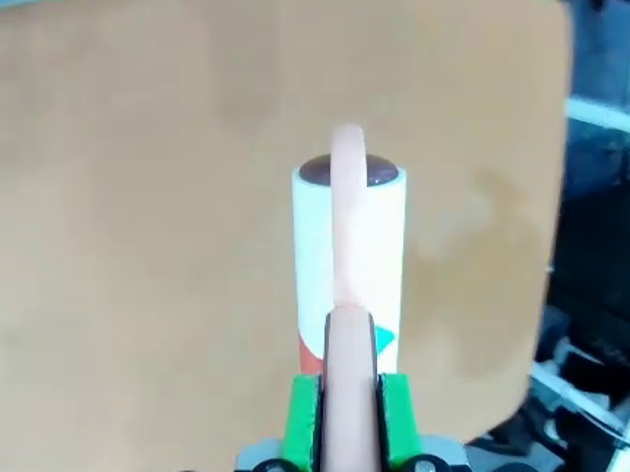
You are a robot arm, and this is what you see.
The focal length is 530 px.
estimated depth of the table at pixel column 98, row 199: 34 cm
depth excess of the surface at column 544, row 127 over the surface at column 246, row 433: 8 cm
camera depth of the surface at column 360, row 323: 15 cm
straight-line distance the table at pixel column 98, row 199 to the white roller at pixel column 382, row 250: 24 cm
